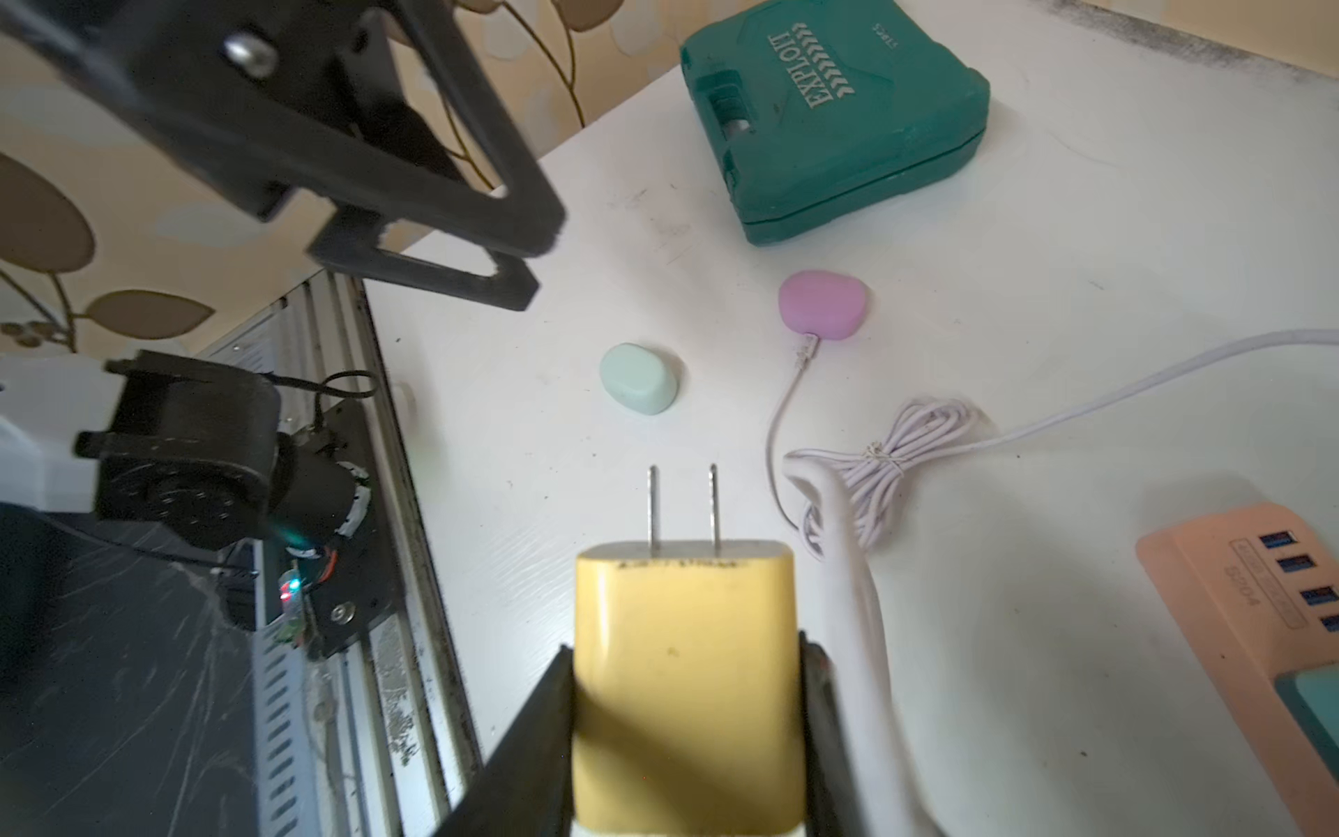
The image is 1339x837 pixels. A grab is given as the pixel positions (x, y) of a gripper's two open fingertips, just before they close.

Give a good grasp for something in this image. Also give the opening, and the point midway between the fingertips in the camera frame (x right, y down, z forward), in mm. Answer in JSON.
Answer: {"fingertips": [[770, 340], [868, 275]], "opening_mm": 85, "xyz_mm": [100, -69, 340]}

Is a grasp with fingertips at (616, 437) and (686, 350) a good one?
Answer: Yes

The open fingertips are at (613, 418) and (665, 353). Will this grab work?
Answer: Yes

